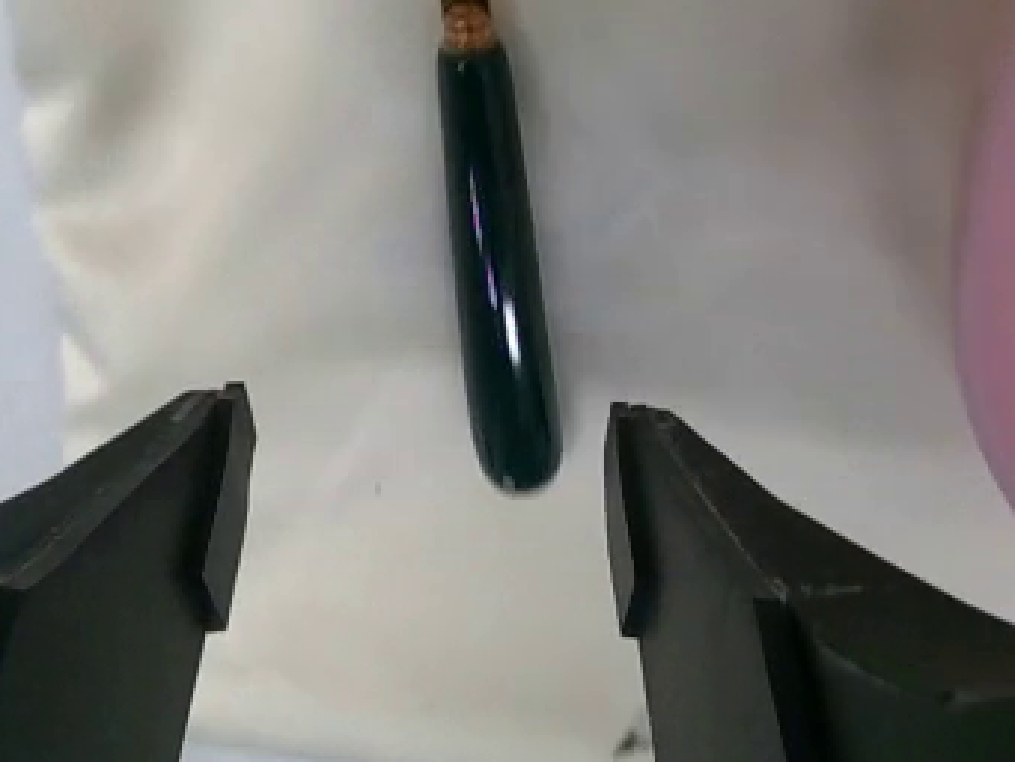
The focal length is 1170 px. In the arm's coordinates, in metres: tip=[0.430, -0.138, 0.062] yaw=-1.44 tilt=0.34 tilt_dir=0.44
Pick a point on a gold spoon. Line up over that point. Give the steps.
Gold spoon: pixel (489, 218)
Where the gripper would land: (458, 268)
Error right in the image ≈ 0.005 m
Error up in the image ≈ 0.009 m
Image right, in the arm's axes = (cos(yaw), sin(yaw)) = (cos(-1.44), sin(-1.44)) = (0.130, -0.991)
Image up, in the arm's axes = (-sin(yaw), cos(yaw)) = (0.991, 0.130)
Move = error right * image right + error up * image up = 0.005 * (0.130, -0.991) + 0.009 * (0.991, 0.130) = (0.010, -0.004) m
Goal = tip + move = (0.430, -0.138) + (0.010, -0.004) = (0.440, -0.142) m
Distance to move = sqrt(0.010^2 + (-0.004)^2) = 0.011 m
Lined up before moving (within 0.02 m)? 0.011 < 0.02, so yes
